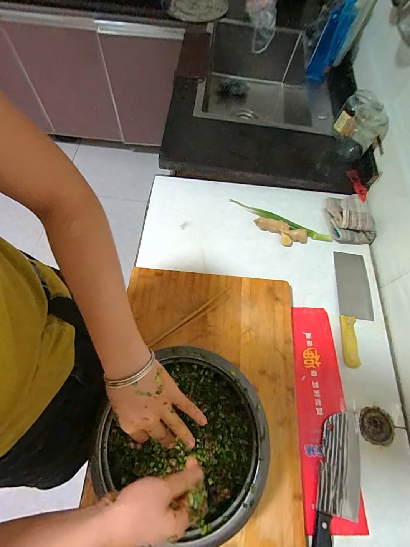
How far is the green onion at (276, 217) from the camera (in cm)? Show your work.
Opposite edges: (230, 201), (332, 241)
Actual size ≈ 29.4 cm
Size in pixels = √((332 − 230)² + (241 − 201)²) = 110 px
Focal length ≈ 270 px
Distance = focal length × actual size / size in pixels = 270 × 29.4 / 110 = 72.2 cm
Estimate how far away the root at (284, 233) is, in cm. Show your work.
Opposite edges: (253, 222), (307, 242)
Actual size ≈ 14.9 cm
Size in pixels = √((307 − 253)² + (242 − 222)²) = 58 px
Distance = focal length × actual size / size in pixels = 270 × 14.9 / 58 = 69.4 cm
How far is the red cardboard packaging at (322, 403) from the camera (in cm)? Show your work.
Opposite edges: (320, 307), (336, 536)
Actual size ≈ 46.3 cm
Size in pixels = √((336 − 320)² + (536 − 307)²) = 230 px
Distance = focal length × actual size / size in pixels = 270 × 46.3 / 230 = 54.4 cm
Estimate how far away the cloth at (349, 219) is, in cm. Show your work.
Opposite edges: (325, 219), (373, 219)
Actual size ≈ 13.0 cm
Size in pixels = 373 − 325 = 48 px
Distance = focal length × actual size / size in pixels = 270 × 13.0 / 48 = 73.1 cm
